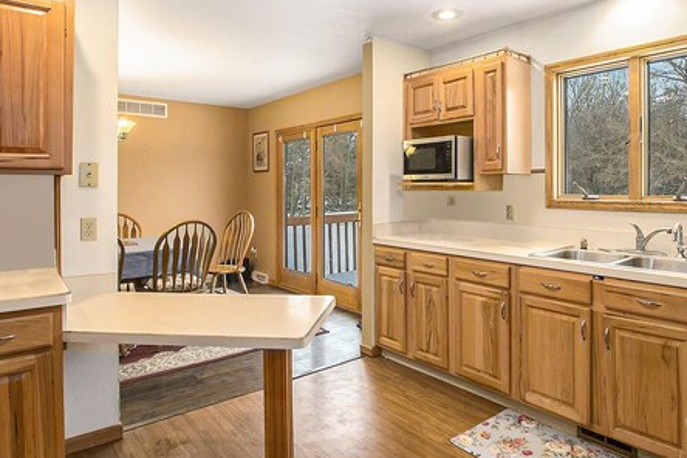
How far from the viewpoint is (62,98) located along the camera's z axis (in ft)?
7.09

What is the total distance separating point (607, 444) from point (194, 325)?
2044 mm

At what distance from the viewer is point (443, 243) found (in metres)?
3.09

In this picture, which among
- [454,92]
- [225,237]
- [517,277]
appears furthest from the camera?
[225,237]

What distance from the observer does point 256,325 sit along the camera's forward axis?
5.92 feet

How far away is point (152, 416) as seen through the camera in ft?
9.50

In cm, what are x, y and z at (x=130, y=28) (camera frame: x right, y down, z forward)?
(-156, -149, 355)

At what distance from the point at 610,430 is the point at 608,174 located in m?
1.46

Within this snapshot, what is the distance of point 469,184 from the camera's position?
3121 millimetres

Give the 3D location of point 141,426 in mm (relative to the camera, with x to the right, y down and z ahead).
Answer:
(-1079, 1059, 2792)

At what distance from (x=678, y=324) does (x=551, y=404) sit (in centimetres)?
81

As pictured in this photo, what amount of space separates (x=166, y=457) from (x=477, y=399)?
173 centimetres

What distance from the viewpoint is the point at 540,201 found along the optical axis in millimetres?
3070

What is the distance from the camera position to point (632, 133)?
8.50ft

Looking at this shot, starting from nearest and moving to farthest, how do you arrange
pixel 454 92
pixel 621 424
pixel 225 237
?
pixel 621 424 → pixel 454 92 → pixel 225 237

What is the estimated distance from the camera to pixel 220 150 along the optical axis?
6594 millimetres

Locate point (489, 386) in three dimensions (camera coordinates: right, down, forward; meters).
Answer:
(0.87, 0.92, 2.79)

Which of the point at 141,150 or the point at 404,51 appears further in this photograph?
the point at 141,150

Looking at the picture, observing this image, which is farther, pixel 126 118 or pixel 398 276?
pixel 126 118

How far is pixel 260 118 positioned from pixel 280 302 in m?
4.77

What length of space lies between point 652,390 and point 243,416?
6.93 feet

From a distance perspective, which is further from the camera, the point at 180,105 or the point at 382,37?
the point at 180,105

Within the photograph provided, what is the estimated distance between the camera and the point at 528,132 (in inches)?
120
